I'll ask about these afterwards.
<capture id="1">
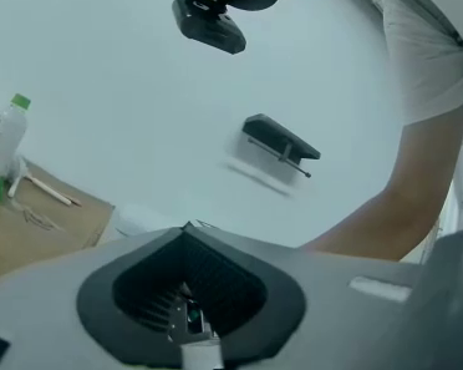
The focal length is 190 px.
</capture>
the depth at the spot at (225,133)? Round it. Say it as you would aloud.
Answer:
twenty-four inches
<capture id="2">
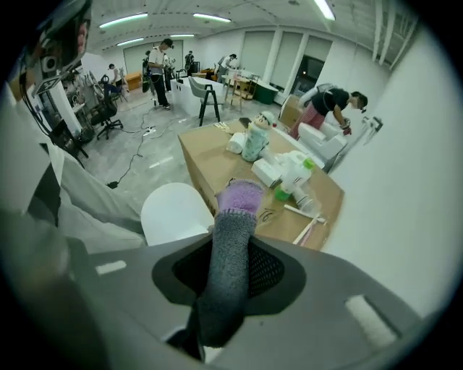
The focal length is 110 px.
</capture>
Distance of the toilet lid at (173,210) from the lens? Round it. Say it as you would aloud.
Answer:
twenty-one inches
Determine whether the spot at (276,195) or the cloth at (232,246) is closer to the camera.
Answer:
the cloth at (232,246)
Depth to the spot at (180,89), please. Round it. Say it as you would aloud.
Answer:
seventy-two inches
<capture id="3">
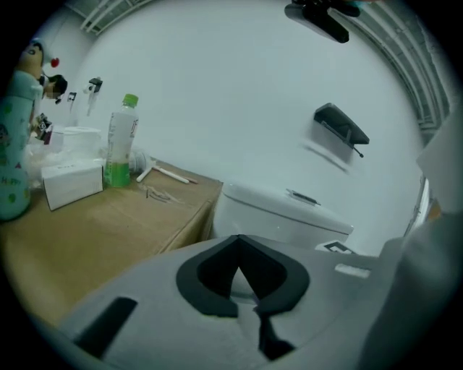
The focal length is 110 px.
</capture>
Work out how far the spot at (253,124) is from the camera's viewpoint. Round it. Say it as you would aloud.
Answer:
fifteen inches
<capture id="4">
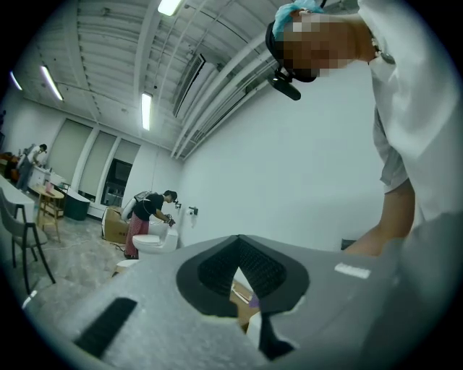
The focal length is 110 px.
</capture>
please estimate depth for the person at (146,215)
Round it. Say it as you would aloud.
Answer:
sixty-three inches
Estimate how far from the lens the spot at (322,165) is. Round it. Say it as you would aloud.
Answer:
nineteen inches
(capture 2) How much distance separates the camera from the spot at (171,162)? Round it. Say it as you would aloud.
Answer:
fifty inches
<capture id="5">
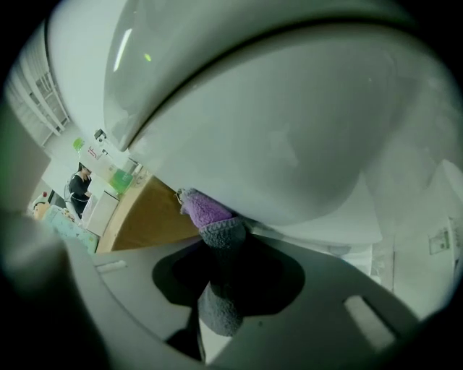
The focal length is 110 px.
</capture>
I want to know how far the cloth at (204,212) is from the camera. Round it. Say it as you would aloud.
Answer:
three inches
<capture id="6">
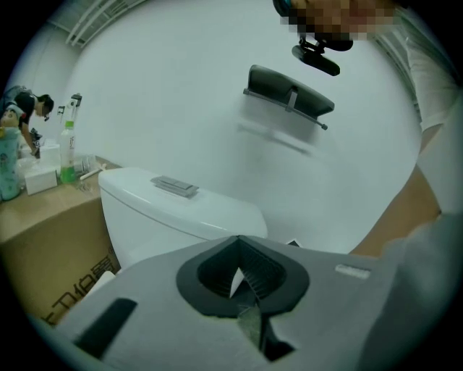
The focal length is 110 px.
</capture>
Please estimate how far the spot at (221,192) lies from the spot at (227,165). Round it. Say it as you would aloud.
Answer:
four inches
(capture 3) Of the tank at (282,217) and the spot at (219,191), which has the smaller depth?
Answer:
the tank at (282,217)
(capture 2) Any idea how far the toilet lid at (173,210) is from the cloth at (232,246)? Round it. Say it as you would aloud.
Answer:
twenty-two inches
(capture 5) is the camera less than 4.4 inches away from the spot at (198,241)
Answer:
yes
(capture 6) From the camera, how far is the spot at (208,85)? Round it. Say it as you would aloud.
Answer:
thirteen inches
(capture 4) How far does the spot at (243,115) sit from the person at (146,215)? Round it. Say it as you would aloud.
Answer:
eighty-nine inches
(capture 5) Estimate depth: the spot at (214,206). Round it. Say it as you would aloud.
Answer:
four inches
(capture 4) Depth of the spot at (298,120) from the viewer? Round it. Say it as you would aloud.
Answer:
twenty-six inches
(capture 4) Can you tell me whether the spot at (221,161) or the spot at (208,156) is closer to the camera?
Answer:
the spot at (221,161)
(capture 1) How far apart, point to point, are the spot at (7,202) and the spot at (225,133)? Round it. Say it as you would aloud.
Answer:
twenty-four inches
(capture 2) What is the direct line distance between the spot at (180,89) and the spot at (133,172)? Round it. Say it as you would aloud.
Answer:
seventy-eight inches
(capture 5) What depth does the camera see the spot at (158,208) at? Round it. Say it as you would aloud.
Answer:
five inches
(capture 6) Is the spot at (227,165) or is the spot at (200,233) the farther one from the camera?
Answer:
the spot at (227,165)
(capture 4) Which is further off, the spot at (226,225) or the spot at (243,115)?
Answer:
the spot at (243,115)
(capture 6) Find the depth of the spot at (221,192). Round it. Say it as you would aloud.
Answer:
sixteen inches
